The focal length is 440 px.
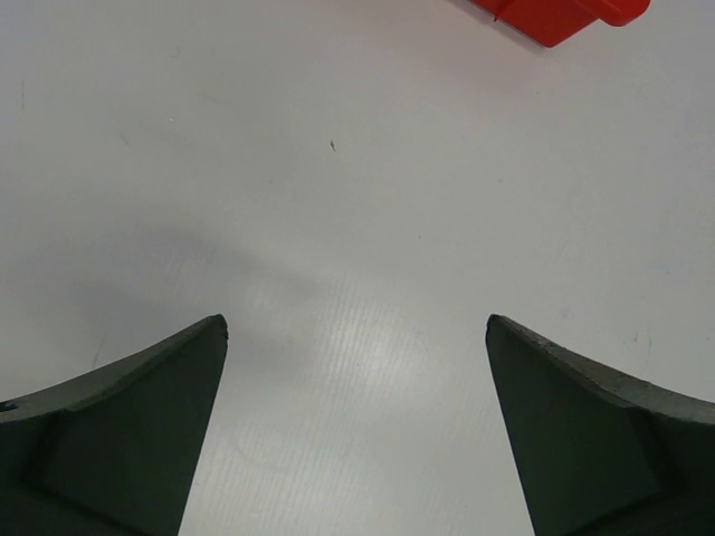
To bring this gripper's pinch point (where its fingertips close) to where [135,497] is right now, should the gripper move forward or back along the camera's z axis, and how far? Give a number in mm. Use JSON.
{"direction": "back", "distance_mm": 59}

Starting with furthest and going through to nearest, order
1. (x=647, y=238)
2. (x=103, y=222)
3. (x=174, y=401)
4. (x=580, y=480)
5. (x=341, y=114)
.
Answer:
(x=647, y=238) > (x=341, y=114) > (x=103, y=222) > (x=174, y=401) > (x=580, y=480)

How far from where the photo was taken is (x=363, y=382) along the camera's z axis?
0.985 feet

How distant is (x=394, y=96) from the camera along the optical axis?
31.4cm

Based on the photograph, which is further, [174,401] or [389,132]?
[389,132]

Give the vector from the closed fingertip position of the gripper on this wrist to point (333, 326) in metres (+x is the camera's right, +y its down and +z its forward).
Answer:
(-0.015, 0.017, 0.147)

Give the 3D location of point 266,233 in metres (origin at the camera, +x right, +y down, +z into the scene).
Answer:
(-0.060, -0.027, 0.286)

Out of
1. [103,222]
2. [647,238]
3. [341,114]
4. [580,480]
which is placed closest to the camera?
[580,480]

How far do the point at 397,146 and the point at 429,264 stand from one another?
8.7 cm

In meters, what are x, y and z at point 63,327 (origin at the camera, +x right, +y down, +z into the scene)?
(-0.172, 0.030, 0.254)

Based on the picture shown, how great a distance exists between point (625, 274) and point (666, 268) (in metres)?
0.05

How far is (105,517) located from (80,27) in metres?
0.29

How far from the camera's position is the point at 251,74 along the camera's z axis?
288mm

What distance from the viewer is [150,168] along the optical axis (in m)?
0.27

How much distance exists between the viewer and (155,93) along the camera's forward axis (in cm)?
27.2

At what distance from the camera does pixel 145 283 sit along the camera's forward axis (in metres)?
0.27

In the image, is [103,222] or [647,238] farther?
[647,238]

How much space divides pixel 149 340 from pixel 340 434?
136 mm

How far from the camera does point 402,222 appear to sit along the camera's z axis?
0.31 m

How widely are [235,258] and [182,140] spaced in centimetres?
8.1

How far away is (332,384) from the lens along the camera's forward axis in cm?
29.4

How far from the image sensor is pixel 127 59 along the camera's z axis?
10.55 inches

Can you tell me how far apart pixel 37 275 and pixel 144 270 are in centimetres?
5.7

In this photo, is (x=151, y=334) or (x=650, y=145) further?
(x=650, y=145)

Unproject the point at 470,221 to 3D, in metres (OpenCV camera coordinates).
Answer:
(0.083, -0.040, 0.327)

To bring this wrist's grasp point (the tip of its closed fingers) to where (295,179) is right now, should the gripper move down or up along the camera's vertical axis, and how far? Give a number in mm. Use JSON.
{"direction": "up", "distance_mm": 81}

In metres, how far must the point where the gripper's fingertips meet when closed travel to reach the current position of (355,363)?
0.16
